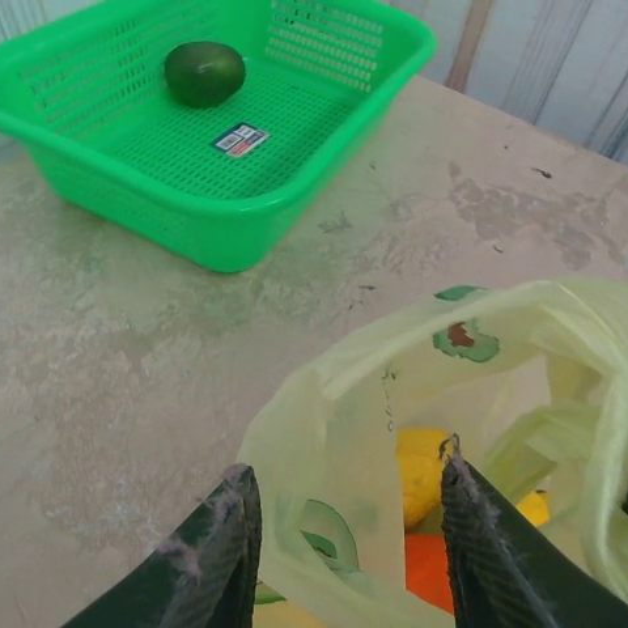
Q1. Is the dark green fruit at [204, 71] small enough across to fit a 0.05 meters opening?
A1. No

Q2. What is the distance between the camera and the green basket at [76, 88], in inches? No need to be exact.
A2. 17 inches

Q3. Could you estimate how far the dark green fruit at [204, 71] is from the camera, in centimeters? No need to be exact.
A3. 49 centimeters

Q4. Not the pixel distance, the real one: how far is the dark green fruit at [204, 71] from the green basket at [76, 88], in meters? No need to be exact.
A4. 0.12 meters

